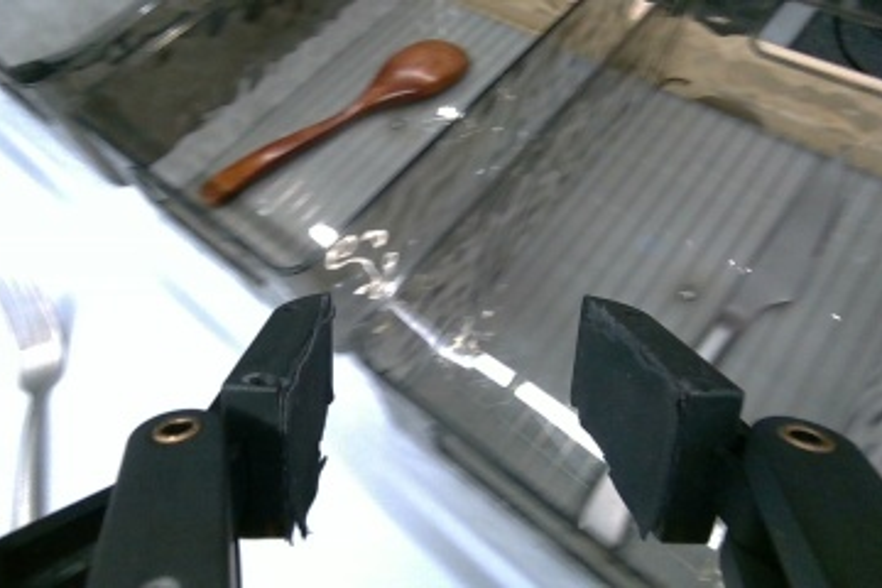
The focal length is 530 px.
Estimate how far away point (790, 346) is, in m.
0.223
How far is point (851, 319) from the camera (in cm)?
22.4
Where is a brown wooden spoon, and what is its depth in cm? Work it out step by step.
Position in the image: (425, 67)
Endpoints: (212, 177), (461, 50)
Size in the image = sqrt((461 - 212)^2 + (177 - 50)^2) = 280 px
Real size: about 16.5 cm
Depth = focal length * real size / size in the image = 530 * 16.5 / 280 = 31.2 cm
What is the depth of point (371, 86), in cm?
32.0
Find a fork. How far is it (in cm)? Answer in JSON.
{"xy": [33, 312], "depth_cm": 28.3}
